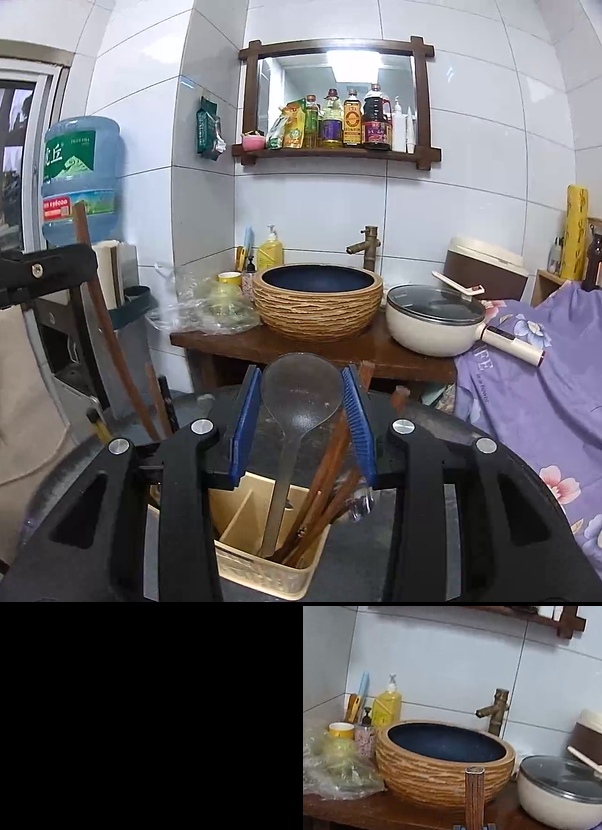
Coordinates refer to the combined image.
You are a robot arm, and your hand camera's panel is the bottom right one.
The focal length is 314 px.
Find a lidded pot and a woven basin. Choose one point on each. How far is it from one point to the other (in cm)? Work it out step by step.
Lidded pot: at (566, 792), depth: about 73.9 cm
Woven basin: at (445, 762), depth: about 70.7 cm
Difference across the image: about 30.0 cm
Depth difference = 73.9 - 70.7 = 3.2 cm
Straight-line distance = sqrt(difference across the image^2 + depth difference^2) = sqrt(30.0^2 + 3.2^2) = 30.2 cm
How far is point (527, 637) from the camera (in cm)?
103.9
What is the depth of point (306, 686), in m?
0.732
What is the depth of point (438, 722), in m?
1.045
